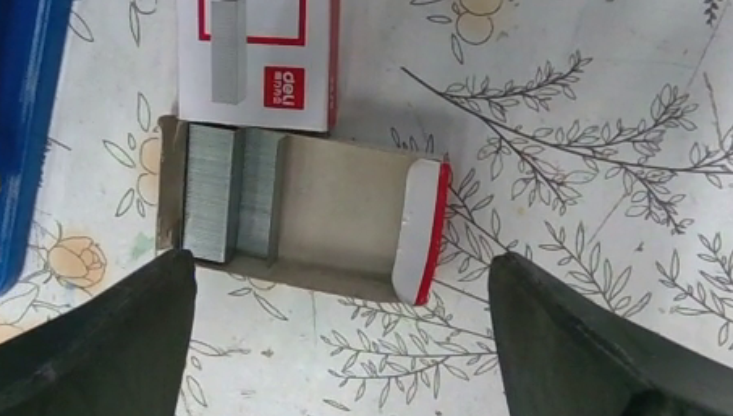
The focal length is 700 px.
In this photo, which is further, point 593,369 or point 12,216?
point 12,216

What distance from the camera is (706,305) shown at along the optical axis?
6.84 inches

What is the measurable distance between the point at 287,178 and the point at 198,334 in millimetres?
57

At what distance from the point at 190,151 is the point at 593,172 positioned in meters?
0.101

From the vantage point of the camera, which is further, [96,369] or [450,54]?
[450,54]

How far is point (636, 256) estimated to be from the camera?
173 millimetres

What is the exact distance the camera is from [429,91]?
17.2cm

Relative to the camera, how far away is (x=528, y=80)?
167 mm

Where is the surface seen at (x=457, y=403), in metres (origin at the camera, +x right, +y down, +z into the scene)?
(0.025, 0.053, 0.194)

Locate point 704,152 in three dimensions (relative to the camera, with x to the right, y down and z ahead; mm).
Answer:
(78, -13, 164)

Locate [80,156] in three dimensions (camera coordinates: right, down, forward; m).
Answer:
(-0.081, -0.015, 0.195)

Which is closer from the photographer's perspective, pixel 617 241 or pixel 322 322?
pixel 617 241

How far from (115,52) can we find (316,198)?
67 millimetres

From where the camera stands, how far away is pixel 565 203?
6.82 inches

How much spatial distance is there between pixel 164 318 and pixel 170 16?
89 millimetres

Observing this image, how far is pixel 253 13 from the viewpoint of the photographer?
0.533 ft

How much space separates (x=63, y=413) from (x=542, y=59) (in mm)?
128

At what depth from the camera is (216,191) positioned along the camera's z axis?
0.180 metres

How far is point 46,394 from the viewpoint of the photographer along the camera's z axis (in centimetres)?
7.7

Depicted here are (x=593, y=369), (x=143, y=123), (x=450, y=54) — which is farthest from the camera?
(x=143, y=123)

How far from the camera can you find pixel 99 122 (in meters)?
0.191

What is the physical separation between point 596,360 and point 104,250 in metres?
0.154

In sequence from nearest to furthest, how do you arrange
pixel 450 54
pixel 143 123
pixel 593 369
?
1. pixel 593 369
2. pixel 450 54
3. pixel 143 123
